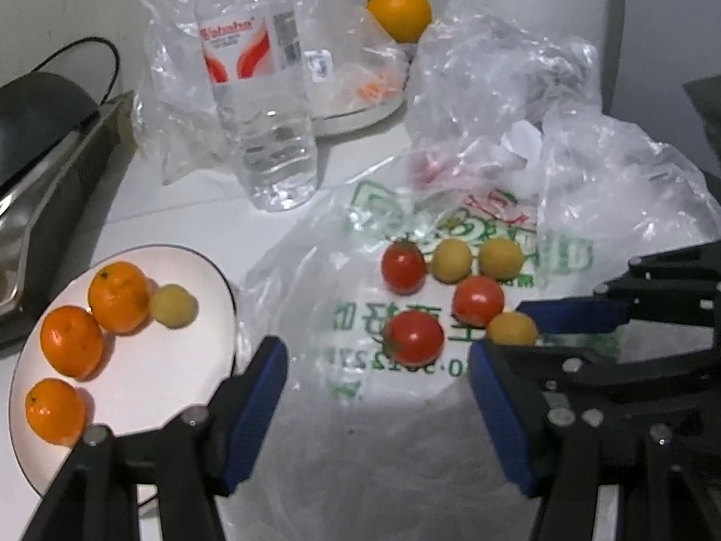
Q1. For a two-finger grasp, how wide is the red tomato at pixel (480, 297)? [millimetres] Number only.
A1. 27

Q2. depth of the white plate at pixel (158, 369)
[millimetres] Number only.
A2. 172

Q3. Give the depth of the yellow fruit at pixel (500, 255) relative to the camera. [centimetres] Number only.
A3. 19.9

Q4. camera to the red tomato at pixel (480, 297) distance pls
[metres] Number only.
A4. 0.176

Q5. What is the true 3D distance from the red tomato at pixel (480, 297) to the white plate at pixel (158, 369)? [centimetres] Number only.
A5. 18.1

